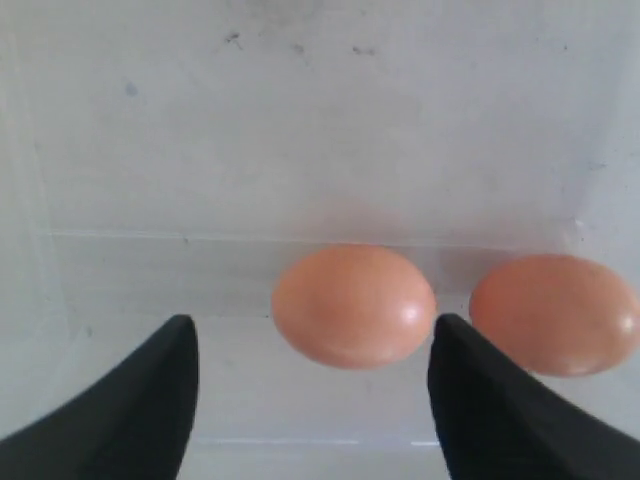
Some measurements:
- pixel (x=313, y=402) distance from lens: 24 centimetres
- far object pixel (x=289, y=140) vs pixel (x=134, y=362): pixel (x=289, y=140)
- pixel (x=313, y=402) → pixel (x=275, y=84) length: 15 centimetres
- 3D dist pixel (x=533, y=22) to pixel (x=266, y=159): 10 centimetres
